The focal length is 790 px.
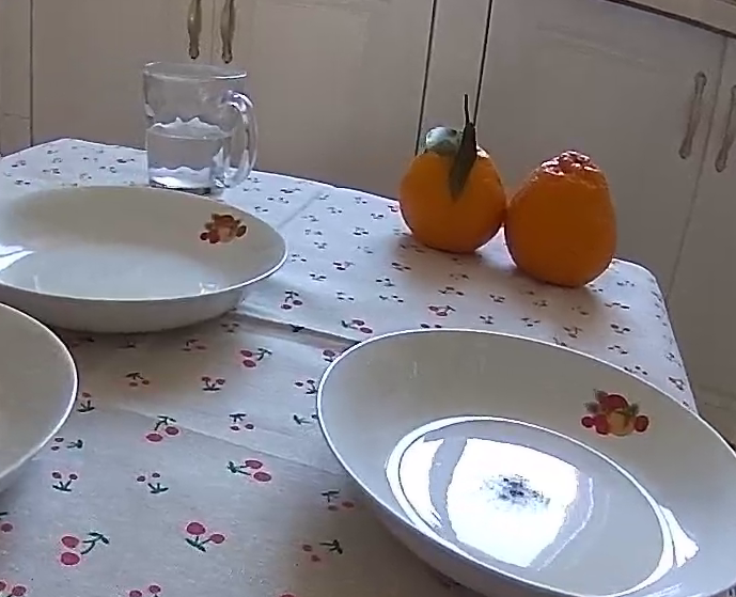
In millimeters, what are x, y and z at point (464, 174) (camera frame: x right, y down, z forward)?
(68, -85, 543)

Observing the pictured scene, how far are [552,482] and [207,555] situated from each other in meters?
0.149

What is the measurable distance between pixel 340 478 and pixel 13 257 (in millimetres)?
245

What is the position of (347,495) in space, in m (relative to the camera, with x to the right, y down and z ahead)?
(-0.007, 0.073, 0.291)

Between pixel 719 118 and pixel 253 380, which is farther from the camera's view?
pixel 719 118

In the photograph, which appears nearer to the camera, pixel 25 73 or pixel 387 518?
pixel 387 518

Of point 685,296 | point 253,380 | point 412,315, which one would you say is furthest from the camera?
point 685,296

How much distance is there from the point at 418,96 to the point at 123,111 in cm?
54.1

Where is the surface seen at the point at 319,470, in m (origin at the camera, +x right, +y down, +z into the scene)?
(-0.018, 0.066, 0.303)

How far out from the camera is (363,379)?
12.66 inches

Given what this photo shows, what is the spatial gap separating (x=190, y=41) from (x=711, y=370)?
3.495ft

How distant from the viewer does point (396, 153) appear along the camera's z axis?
52.31 inches

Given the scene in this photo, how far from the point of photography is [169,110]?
1.889 feet

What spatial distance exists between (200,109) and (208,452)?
34.8 centimetres

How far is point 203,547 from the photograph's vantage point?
248 mm

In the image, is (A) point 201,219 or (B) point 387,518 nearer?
(B) point 387,518

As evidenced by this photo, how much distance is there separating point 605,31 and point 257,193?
80.4 cm

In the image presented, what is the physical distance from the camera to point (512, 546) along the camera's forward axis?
272mm

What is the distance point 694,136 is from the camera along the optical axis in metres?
1.198

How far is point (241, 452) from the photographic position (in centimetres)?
30.4

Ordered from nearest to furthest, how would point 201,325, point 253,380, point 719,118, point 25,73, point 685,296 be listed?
point 253,380 < point 201,325 < point 719,118 < point 685,296 < point 25,73

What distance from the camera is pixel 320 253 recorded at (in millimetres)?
528

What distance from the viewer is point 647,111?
120.6 cm
